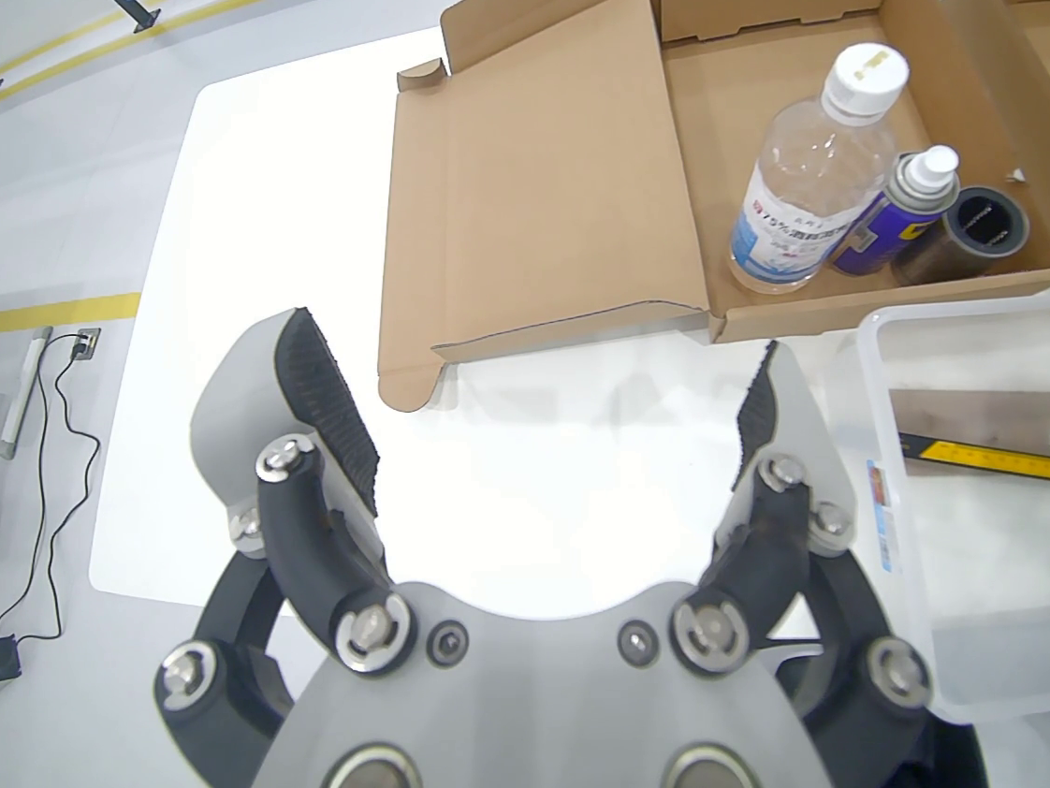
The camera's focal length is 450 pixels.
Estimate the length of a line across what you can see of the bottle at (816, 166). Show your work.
Actual span ≈ 6.4 cm
Edges: (764, 141), (875, 194)
Apparent span = sqrt((875 - 764)^2 + (194 - 141)^2) = 123 px
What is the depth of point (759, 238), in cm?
28.2
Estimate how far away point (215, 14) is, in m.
1.973
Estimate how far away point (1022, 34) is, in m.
0.301
